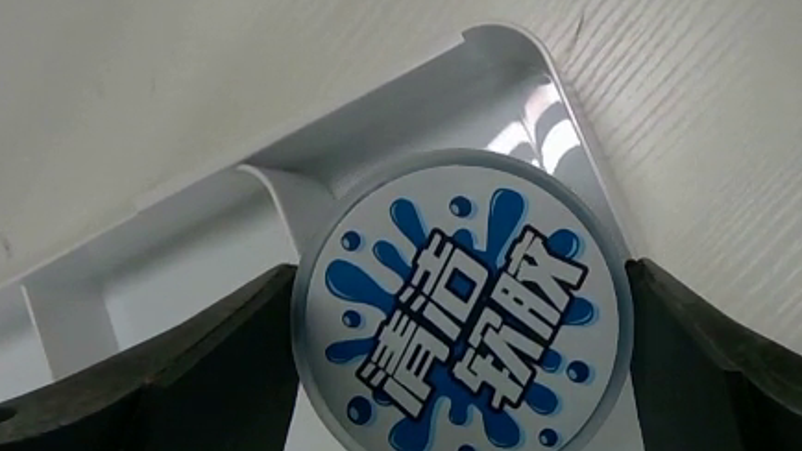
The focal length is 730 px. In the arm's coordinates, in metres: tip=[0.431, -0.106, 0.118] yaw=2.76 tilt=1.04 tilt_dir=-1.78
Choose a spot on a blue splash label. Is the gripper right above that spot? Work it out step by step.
Blue splash label: at (457, 335)
Spot straight below the gripper: (465, 277)
Offset right in the image ≈ 0.004 m
Offset up in the image ≈ -0.010 m
Image right, in the arm's axes = (cos(yaw), sin(yaw)) = (cos(2.76), sin(2.76)) = (-0.928, 0.372)
Image up, in the arm's axes = (-sin(yaw), cos(yaw)) = (-0.372, -0.928)
Move = offset right · image right + offset up · image up = 0.004 · (-0.928, 0.372) + (-0.010) · (-0.372, -0.928) = (0.000, 0.011) m
New position = tip + move = (0.431, -0.106) + (0.000, 0.011) = (0.431, -0.095) m
Distance to move = √(0.000² + 0.011²) = 0.011 m
Lined up (within 0.02 m)? 0.011 < 0.02, so yes
